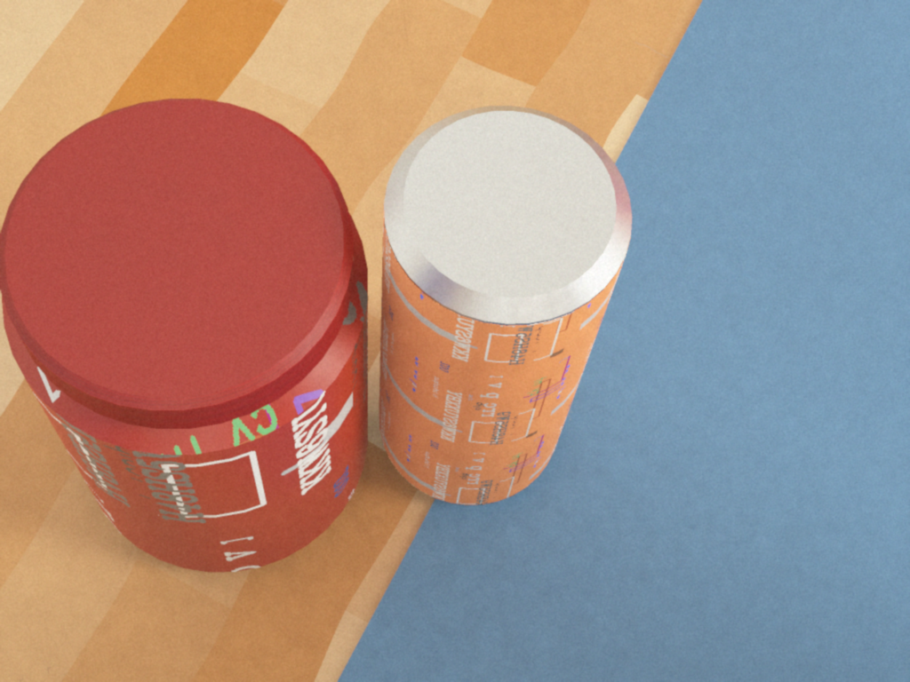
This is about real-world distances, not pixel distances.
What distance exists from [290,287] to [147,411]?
3.9cm

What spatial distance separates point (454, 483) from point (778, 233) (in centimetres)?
14.3

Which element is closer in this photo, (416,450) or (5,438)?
(416,450)

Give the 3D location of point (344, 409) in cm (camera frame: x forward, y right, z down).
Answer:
(33.4, -2.6, 1.6)

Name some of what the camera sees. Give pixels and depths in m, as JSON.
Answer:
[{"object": "jar", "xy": [195, 328], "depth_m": 0.290}]

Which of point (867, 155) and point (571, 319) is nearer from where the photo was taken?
point (571, 319)

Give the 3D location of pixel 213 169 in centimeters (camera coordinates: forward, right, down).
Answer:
(30.6, -5.3, -3.7)

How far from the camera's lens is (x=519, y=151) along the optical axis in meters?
0.300

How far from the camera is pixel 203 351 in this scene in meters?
0.288

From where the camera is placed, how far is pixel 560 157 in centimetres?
30.0

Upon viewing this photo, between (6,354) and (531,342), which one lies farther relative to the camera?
(6,354)

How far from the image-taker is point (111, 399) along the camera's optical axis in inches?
11.20

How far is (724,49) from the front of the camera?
478 millimetres

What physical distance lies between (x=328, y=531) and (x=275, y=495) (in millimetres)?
65

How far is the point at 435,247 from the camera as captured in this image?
0.290 m

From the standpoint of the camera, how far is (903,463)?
42.0 cm

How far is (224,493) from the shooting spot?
32.7cm

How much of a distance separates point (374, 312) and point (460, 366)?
4.85 inches
